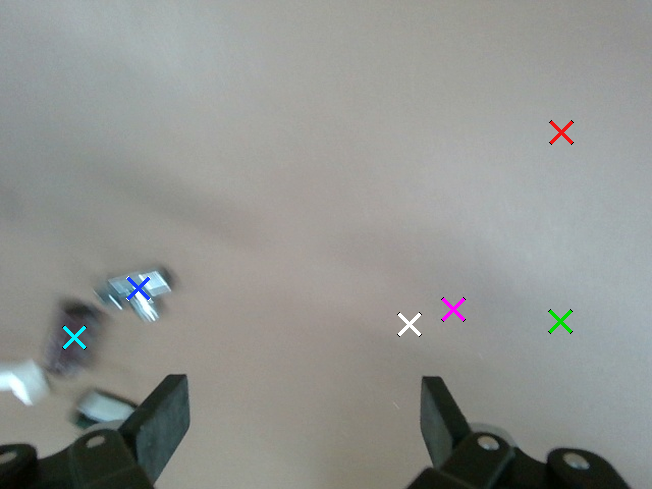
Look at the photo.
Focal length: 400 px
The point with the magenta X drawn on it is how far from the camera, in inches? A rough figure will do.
The estimated depth of the point with the magenta X drawn on it from the camera is 15 in.
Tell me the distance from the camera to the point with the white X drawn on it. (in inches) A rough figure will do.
The z-distance from the camera to the point with the white X drawn on it is 15 in.
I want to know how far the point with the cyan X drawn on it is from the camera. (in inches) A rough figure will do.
The photo places the point with the cyan X drawn on it at a depth of 13 in.
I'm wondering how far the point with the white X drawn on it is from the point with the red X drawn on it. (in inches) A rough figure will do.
Taking depth into account, the point with the red X drawn on it and the point with the white X drawn on it are 8 in apart.
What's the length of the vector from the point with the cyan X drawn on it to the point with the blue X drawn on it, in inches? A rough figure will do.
As the crow flies, the point with the cyan X drawn on it to the point with the blue X drawn on it is 3 in.
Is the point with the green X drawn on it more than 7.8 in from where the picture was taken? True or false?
True.
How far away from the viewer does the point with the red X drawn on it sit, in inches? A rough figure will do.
From where the picture was taken, the point with the red X drawn on it is about 13 in away.
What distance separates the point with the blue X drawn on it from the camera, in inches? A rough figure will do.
Measured from the camera, the point with the blue X drawn on it is 13 in away.
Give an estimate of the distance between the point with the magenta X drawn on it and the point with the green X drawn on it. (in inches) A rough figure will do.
The vector from the point with the magenta X drawn on it to the point with the green X drawn on it has a length of 4 in.
